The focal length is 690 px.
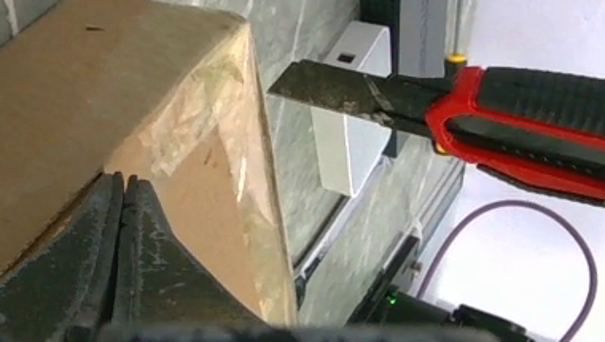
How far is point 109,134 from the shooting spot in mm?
157

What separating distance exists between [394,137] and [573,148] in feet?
1.110

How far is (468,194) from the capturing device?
3.150ft

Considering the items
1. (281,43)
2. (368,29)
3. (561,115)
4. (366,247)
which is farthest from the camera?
(366,247)

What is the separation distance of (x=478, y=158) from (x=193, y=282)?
11.6 centimetres

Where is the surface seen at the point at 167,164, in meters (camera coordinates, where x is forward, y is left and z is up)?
(0.172, 0.034, 0.002)

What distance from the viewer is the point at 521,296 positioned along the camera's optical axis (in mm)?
1001

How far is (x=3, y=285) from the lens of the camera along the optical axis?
0.082 meters

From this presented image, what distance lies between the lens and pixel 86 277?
87 millimetres

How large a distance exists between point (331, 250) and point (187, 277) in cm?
46.3

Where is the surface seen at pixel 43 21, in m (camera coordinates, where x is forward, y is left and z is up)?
(0.198, 0.079, 0.046)

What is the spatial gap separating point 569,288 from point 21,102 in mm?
901

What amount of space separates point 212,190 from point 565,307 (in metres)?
0.871

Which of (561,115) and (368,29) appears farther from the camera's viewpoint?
(368,29)

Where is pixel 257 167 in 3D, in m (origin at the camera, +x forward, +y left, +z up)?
(0.218, 0.015, 0.001)

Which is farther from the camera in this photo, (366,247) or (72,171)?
(366,247)

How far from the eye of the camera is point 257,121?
20.8 cm

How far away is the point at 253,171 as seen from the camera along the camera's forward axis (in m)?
0.217

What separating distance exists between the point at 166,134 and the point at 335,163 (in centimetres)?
29.1

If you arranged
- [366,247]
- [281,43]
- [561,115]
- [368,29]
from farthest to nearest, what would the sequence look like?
[366,247], [368,29], [281,43], [561,115]

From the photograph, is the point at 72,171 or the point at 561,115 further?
the point at 561,115

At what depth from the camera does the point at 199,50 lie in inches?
7.07

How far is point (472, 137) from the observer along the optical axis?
18.6cm
